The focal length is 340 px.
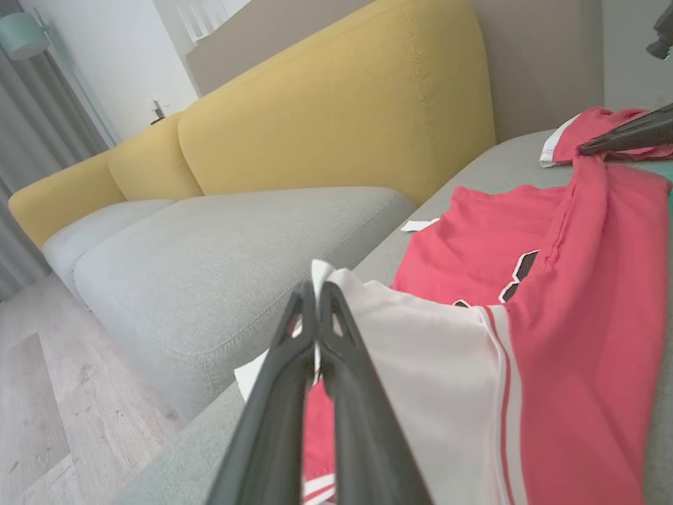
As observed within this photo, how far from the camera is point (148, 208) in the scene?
58.82 inches

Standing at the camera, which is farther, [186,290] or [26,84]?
[26,84]

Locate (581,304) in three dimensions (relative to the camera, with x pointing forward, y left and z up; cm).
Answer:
(22.5, -15.9, -3.4)

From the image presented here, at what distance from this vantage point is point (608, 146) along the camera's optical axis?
0.344 m

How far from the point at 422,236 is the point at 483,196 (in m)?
0.123

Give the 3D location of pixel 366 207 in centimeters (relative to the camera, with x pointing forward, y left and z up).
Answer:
(66.3, -5.7, 8.5)

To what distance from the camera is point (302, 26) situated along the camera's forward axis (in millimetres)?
1087

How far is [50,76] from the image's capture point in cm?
263.9

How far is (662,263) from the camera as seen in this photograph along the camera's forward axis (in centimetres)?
24.0

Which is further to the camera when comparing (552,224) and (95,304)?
(95,304)

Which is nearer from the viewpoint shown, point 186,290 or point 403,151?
point 186,290

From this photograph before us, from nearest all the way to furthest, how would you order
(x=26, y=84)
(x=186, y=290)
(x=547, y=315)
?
(x=547, y=315), (x=186, y=290), (x=26, y=84)

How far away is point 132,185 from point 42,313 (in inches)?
36.89

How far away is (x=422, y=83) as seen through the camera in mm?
656

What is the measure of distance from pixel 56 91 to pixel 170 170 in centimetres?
217.8

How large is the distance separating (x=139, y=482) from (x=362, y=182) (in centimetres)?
72.2

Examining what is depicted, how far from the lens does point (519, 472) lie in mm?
150

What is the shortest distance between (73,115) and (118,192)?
1.190m

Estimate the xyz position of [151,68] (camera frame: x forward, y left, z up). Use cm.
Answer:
(177.1, 98.6, 98.4)

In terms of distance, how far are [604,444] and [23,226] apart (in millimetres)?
2844

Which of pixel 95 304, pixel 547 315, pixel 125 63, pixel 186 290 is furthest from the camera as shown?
pixel 125 63

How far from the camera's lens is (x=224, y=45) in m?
1.351

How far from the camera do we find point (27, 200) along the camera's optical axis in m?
1.997
